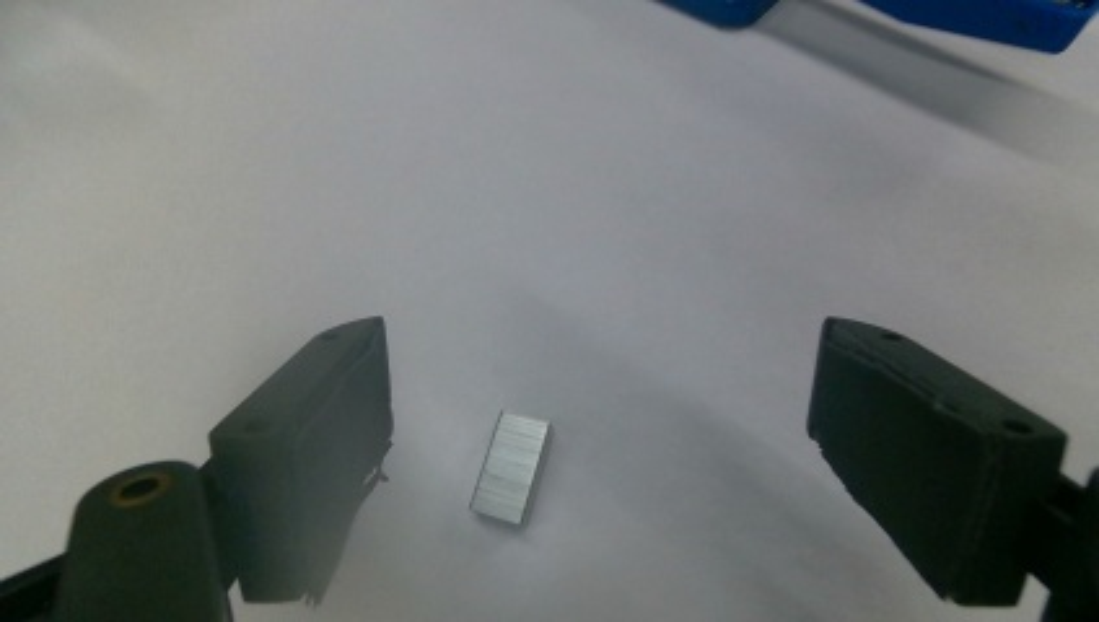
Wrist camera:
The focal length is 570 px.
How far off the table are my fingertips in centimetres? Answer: The tool tip's height over the table is 3.5 cm.
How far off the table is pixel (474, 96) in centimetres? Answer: Pixel (474, 96) is 0.0 cm above the table.
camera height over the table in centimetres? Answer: The lens's height over the table is 13.9 cm.
